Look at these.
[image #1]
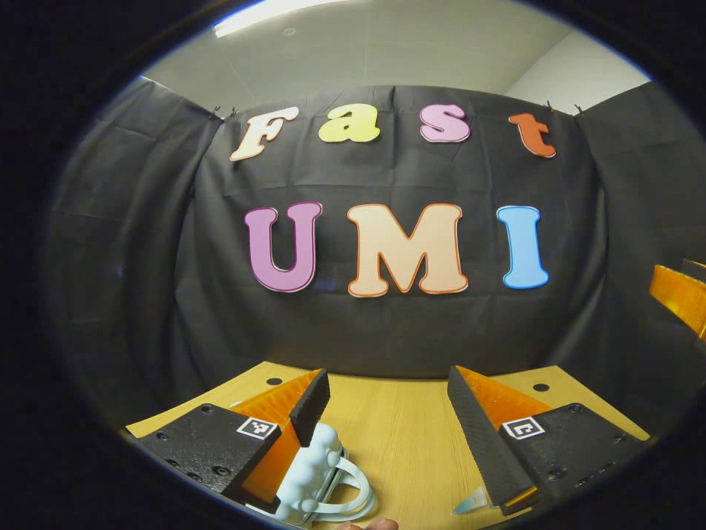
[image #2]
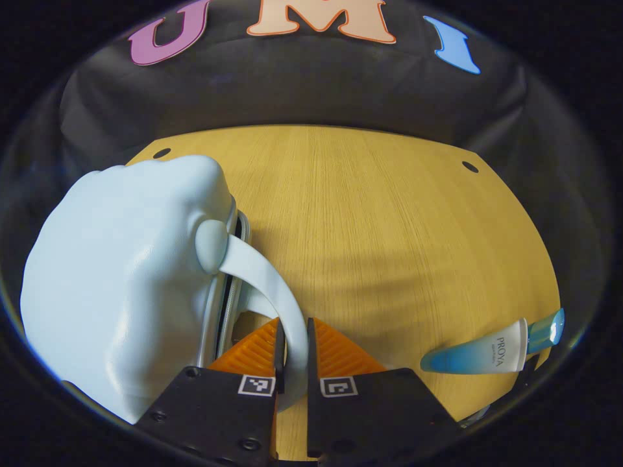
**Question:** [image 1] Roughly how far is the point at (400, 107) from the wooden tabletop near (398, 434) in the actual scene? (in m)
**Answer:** 1.126 metres

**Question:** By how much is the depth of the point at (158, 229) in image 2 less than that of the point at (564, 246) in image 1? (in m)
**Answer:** 0.468 metres

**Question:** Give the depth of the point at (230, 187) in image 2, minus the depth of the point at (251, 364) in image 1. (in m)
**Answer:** -0.492 metres

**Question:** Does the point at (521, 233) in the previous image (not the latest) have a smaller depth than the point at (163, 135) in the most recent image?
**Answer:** No

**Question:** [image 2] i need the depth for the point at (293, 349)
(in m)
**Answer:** 0.103 metres

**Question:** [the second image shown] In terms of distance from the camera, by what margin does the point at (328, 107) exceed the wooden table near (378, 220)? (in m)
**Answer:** 0.181 metres

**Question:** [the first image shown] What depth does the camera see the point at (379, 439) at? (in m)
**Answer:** 0.361 metres

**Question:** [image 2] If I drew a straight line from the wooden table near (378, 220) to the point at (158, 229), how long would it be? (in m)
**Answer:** 0.256 metres

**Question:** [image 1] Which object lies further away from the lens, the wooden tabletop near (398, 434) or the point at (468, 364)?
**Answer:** The point at (468, 364)

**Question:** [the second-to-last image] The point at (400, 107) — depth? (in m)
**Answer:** 0.685 metres

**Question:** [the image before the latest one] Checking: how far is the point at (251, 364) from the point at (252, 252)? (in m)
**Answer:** 0.494 metres

